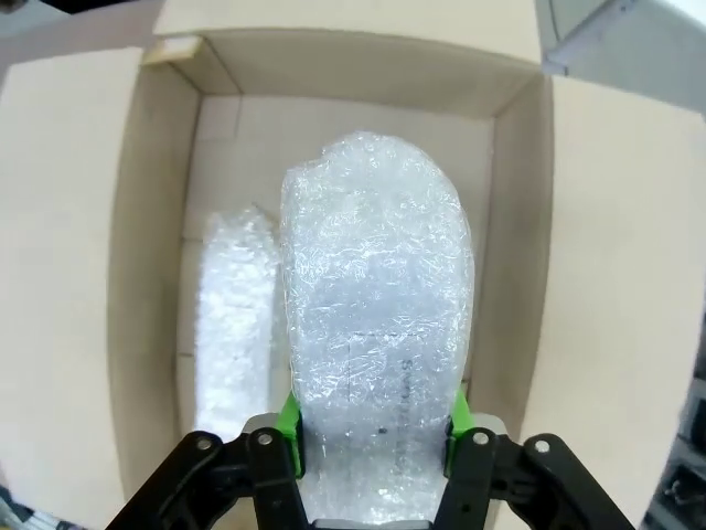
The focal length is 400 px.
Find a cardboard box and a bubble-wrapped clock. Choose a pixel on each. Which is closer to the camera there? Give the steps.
Cardboard box: pixel (519, 221), depth ~ 24.6 cm
Bubble-wrapped clock: pixel (375, 287), depth ~ 10.3 cm
Depths: 10.3 < 24.6
Closer to the camera: bubble-wrapped clock
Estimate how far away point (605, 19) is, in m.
0.499
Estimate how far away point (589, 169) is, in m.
0.198
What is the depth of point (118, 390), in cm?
22.2
